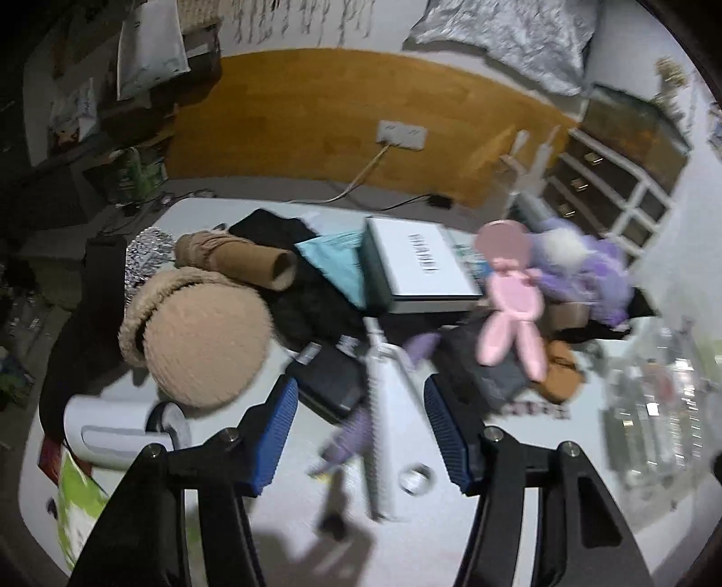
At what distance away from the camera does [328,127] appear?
0.847 metres

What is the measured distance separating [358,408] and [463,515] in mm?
149

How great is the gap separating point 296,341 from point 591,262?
402mm

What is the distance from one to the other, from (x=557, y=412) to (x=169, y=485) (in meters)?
0.380

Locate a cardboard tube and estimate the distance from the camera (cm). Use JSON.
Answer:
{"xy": [253, 262], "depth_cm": 26.5}

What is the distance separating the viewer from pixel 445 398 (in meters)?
0.094

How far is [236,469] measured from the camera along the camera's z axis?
0.204ft

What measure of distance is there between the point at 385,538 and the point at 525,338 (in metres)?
0.243

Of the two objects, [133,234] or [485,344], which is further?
[133,234]

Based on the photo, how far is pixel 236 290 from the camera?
0.242 metres

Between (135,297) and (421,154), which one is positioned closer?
(135,297)

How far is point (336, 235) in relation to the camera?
13.17 inches

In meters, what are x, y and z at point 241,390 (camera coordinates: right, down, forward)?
(-0.112, 0.077, 0.241)

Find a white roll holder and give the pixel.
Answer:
(122, 434)

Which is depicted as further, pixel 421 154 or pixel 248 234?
pixel 421 154

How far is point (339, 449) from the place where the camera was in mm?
206

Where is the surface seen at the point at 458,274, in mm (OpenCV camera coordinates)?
(99, -35, 262)

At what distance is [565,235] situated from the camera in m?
0.343

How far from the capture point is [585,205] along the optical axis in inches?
19.79
